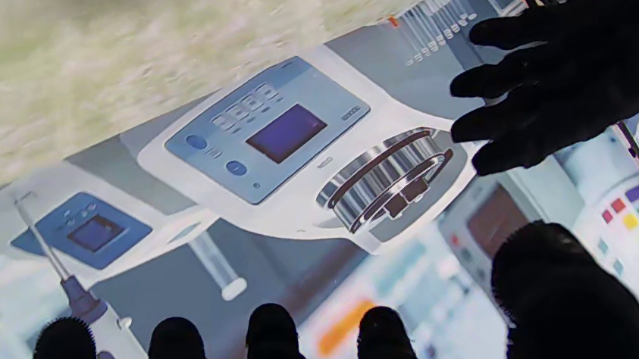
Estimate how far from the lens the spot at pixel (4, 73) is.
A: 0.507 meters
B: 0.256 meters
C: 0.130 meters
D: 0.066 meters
B
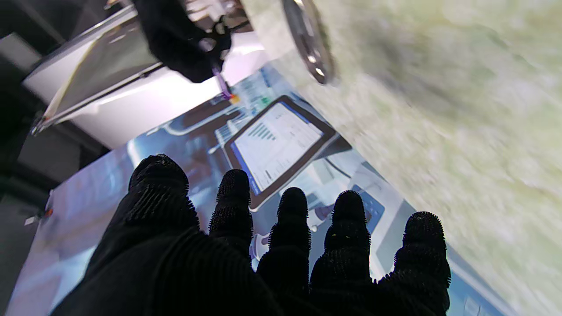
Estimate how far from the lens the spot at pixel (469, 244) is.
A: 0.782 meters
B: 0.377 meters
B
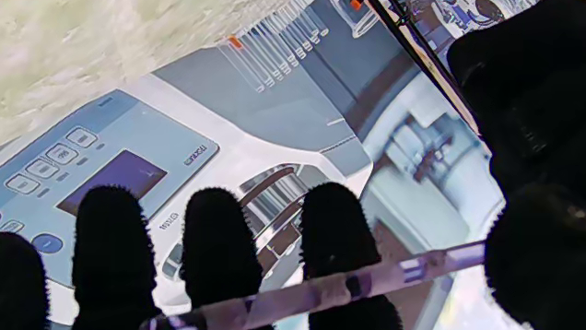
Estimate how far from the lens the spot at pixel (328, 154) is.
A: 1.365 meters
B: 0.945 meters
B
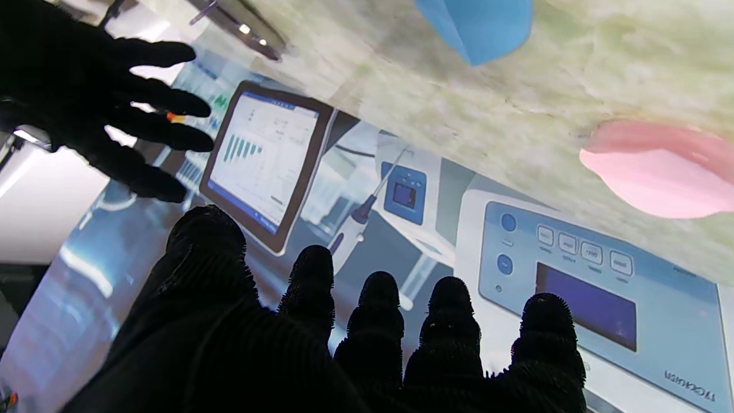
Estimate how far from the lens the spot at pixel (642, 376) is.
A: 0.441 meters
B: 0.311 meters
A
